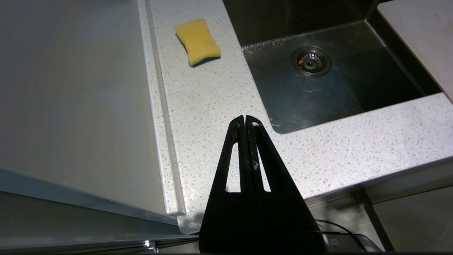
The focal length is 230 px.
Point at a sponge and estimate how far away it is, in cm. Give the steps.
Position in the image: (198, 42)
Edge pixels: (184, 48), (211, 35)
Span in pixels = √((211 - 184)² + (48 - 35)²) = 30 px
Actual span ≈ 5.6 cm
Distance from the camera = focal length · actual span / span in pixels = 230 · 5.6 / 30 = 42.9 cm
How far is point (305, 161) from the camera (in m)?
0.32
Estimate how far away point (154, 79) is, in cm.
41.0
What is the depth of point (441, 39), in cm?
42.1
